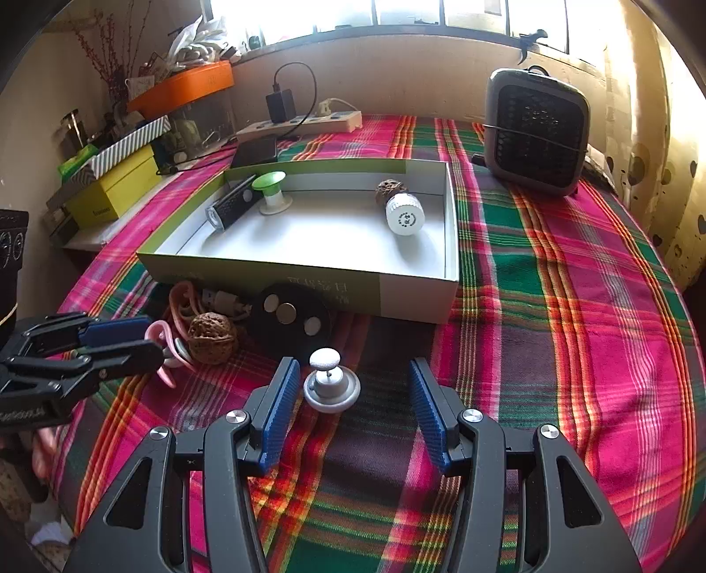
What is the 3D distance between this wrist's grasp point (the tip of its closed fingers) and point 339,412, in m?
0.022

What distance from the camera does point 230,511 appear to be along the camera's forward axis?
41 mm

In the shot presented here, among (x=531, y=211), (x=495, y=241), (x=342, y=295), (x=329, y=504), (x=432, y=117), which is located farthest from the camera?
(x=432, y=117)

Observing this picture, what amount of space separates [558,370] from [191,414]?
0.208m

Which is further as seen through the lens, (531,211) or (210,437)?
(531,211)

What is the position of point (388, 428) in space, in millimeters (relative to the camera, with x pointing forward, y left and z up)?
(114, -17, -61)

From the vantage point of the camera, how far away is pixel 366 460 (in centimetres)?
10.4

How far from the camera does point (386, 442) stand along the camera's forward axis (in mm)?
109

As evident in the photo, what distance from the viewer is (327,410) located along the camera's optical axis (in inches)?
4.34

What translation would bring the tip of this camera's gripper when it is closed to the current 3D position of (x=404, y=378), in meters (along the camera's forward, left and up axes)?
(0.000, -0.025, -0.005)

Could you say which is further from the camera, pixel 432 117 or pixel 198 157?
pixel 198 157

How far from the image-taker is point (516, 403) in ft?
0.362

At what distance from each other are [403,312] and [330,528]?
0.114m

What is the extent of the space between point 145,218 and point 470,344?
43.8 cm

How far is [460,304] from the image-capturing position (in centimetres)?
15.2

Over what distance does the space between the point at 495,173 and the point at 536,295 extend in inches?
6.85

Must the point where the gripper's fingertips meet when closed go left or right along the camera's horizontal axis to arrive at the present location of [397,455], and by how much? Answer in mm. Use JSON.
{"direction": "right", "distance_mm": 20}

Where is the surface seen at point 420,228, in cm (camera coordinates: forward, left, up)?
(20.0, -5.4, 5.2)

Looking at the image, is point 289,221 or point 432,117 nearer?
point 289,221

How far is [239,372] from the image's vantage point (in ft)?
0.461

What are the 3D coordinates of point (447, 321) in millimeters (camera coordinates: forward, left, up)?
(142, -53, -14)

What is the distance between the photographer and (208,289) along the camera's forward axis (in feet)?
0.532

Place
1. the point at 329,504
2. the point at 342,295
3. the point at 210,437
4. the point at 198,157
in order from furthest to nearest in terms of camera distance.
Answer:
the point at 198,157 > the point at 342,295 > the point at 329,504 > the point at 210,437

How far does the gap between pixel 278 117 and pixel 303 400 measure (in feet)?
1.699

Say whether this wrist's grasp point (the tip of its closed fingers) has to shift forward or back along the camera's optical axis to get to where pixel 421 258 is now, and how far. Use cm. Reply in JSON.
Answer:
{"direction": "forward", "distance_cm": 5.0}

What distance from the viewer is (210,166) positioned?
0.399m

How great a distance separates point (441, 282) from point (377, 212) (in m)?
0.121
